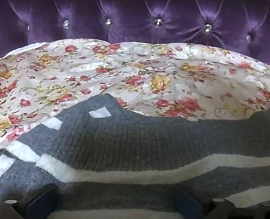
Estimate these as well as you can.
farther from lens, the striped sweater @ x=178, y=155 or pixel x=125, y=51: pixel x=125, y=51
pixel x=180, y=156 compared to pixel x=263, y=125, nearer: pixel x=180, y=156
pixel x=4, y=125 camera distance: 21.5 cm
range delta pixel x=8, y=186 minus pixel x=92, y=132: -4.9 cm
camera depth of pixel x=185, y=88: 27.5 cm
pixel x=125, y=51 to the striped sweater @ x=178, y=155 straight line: 28.1 cm
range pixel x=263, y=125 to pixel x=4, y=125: 27.0 cm
